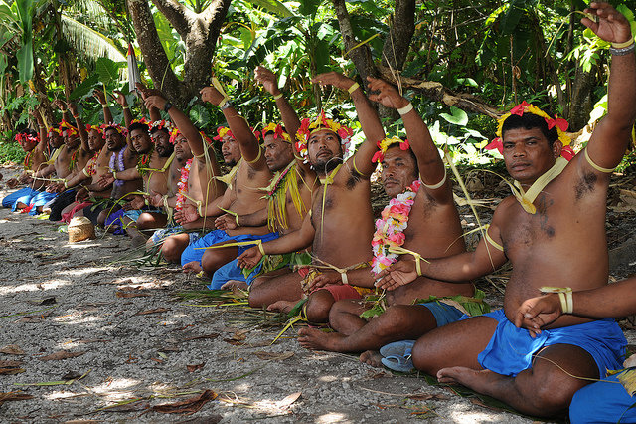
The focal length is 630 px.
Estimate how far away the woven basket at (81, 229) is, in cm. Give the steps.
Opposite edges: (67, 230), (95, 230)
Real size: about 30.3 cm
Apparent size = 95 - 67 = 28 px
Distance from the camera = focal length * real size / apparent size = 630 * 30.3 / 28 = 681.8 cm
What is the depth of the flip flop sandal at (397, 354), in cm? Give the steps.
Opposite edges: (379, 353), (412, 353)
Real size: about 15.3 cm
Apparent size = 412 - 379 = 33 px
Distance from the camera = focal length * real size / apparent size = 630 * 15.3 / 33 = 292.1 cm
